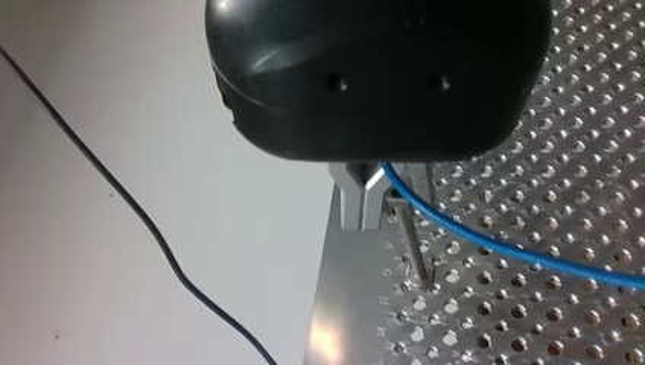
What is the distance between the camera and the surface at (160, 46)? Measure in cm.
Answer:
151.7 cm
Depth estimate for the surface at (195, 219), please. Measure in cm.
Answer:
114.6 cm
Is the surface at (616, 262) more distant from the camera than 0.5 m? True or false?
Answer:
false
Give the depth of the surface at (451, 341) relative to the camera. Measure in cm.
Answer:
29.2 cm
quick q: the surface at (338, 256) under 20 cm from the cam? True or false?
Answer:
false
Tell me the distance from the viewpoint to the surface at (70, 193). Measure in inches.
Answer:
53.4 in
